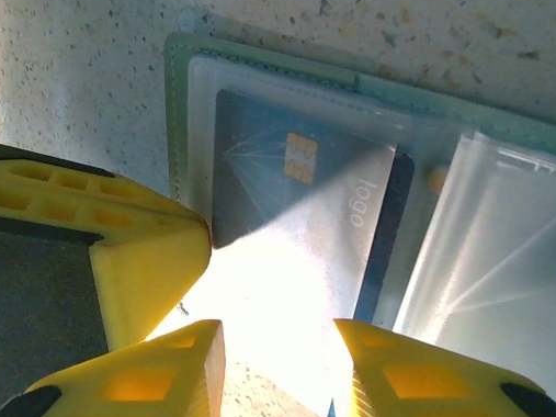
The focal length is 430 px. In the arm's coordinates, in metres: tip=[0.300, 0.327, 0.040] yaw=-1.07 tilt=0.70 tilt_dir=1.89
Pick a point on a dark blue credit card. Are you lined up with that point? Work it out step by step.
Dark blue credit card: pixel (291, 193)
Going straight down, the gripper lands at: (328, 297)
Gap right in the image ≈ -0.010 m
Gap up in the image ≈ 0.026 m
Image right, in the arm's axes = (cos(yaw), sin(yaw)) = (cos(-1.07), sin(-1.07)) = (0.480, -0.877)
Image up, in the arm's axes = (-sin(yaw), cos(yaw)) = (0.877, 0.480)
Move = gap right × image right + gap up × image up = -0.010 × (0.480, -0.877) + 0.026 × (0.877, 0.480) = (0.018, 0.021) m
Target = tip + move = (0.300, 0.327) + (0.018, 0.021) = (0.318, 0.348) m
Length of the move = √(0.018² + 0.021²) = 0.028 m
Lined up (within 0.02 m)? 0.028 ≥ 0.02, so no
